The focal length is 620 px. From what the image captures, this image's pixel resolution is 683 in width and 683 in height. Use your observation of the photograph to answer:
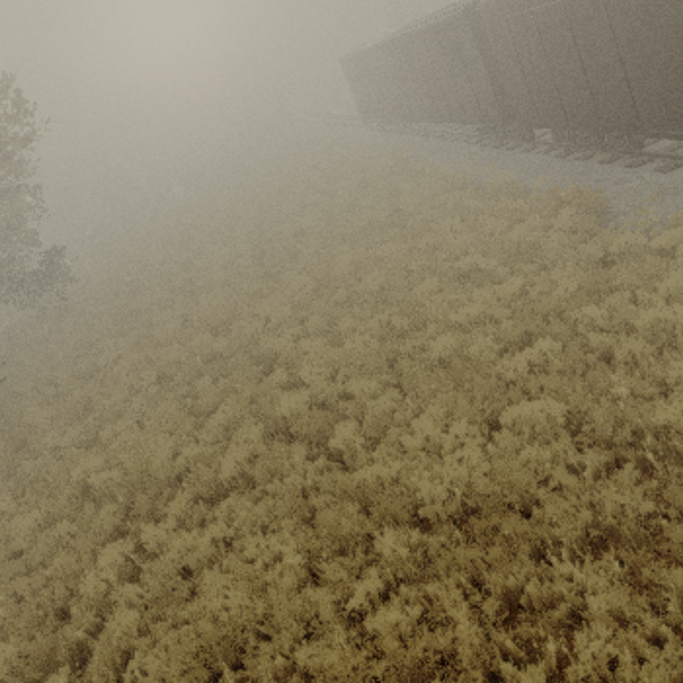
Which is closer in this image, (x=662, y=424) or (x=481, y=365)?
(x=662, y=424)

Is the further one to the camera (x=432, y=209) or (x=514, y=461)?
(x=432, y=209)

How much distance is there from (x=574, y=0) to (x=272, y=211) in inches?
660

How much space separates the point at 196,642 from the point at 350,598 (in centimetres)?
187

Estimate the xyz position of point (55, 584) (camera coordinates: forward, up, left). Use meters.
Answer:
(9.72, -3.56, 4.33)

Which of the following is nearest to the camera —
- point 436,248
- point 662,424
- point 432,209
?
point 662,424

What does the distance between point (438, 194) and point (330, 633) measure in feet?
52.7

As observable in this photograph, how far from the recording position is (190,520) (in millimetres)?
10115

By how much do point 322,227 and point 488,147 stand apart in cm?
654

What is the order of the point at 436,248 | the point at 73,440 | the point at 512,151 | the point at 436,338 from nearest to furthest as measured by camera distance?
the point at 436,338 < the point at 73,440 < the point at 436,248 < the point at 512,151

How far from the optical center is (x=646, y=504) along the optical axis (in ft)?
23.1

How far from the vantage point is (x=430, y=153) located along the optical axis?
84.5 feet

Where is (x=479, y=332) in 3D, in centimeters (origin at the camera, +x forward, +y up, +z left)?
(1178, 25, -242)

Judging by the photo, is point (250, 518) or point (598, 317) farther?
point (598, 317)

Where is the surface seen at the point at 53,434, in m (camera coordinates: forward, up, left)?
(14.92, -2.17, 6.94)

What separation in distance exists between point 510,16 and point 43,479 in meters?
15.4

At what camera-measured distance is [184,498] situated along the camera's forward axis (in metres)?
10.3

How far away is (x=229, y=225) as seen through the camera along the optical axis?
29144 millimetres

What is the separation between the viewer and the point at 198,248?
27.3 m

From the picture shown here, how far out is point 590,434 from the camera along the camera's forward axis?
839cm

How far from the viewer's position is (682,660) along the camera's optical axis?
5.91m
